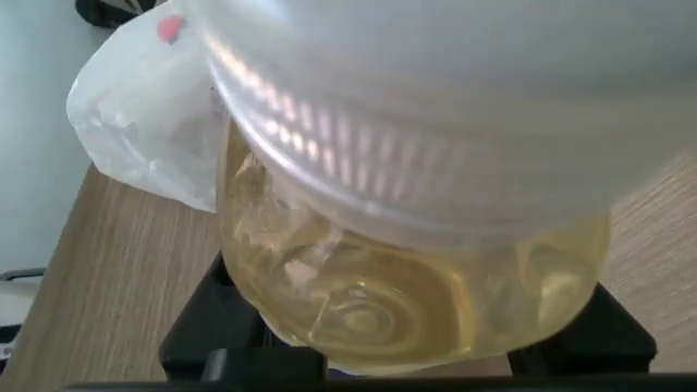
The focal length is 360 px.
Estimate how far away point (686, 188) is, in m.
0.258
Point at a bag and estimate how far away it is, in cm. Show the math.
Pixel: (154, 90)
Opposite edges: (111, 36), (197, 208)
Apparent size = sqrt((197 - 111)^2 + (208 - 36)^2) = 192 px
Physical size ≈ 15.6 cm
Depth = focal length * physical size / apparent size = 360 * 15.6 / 192 = 29.2 cm
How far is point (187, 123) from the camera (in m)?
0.309
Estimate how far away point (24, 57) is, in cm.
133.6
